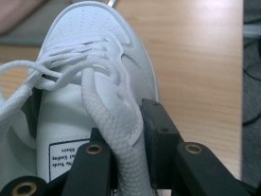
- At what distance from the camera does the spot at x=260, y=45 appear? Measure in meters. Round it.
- approximately 1.11 m
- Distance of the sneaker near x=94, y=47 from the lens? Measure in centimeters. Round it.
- approximately 14 cm
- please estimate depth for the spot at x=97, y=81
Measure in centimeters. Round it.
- approximately 10 cm
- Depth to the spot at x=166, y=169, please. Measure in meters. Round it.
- approximately 0.08 m
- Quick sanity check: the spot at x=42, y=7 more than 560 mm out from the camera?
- no
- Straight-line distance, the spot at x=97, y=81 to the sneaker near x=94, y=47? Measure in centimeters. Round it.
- approximately 5 cm
